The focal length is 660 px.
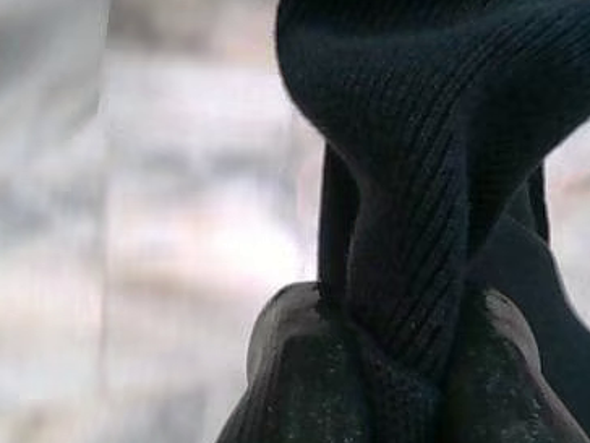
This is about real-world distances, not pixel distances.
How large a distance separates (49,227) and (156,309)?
0.215 metres

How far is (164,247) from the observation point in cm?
94.6

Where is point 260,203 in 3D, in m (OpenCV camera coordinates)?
(-0.050, -0.024, 0.962)

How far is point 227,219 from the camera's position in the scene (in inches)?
37.63

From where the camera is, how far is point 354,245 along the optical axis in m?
0.073

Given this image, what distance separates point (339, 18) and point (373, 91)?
0.016 m

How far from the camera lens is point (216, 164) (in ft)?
3.280

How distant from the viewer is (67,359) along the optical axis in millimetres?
886

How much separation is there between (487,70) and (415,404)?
0.035m

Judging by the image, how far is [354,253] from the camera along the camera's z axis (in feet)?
0.238

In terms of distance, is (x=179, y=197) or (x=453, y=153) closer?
(x=453, y=153)

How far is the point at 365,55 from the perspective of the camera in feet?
0.245

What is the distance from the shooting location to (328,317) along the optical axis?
0.233ft

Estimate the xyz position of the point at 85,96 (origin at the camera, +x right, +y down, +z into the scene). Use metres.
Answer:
(-0.336, -0.198, 1.086)

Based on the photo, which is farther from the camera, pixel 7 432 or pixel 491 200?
pixel 7 432

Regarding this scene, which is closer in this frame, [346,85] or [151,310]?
[346,85]

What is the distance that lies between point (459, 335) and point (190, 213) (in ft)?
3.001

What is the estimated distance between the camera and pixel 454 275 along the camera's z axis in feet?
0.218

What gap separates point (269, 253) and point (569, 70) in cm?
86.3

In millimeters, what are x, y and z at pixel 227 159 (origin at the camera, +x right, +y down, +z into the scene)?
(-100, -91, 1001)
